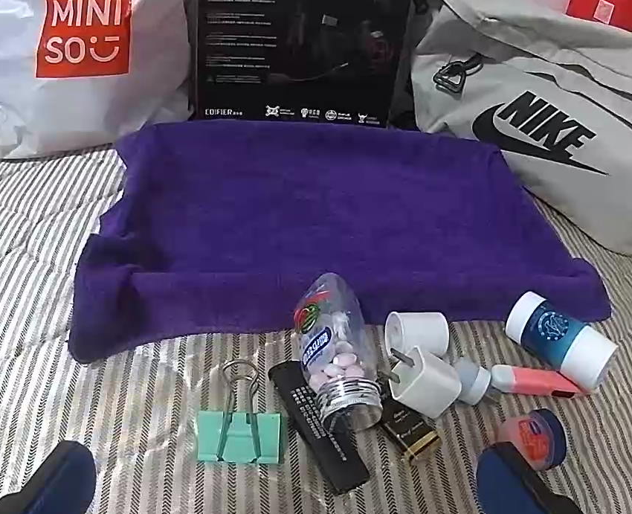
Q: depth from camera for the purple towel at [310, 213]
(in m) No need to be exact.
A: 0.36
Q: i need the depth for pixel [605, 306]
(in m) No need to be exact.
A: 0.32
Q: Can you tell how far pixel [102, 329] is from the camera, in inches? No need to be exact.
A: 9
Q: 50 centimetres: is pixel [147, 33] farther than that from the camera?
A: no
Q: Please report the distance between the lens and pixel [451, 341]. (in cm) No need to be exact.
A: 29
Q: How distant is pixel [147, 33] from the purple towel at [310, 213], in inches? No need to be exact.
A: 9
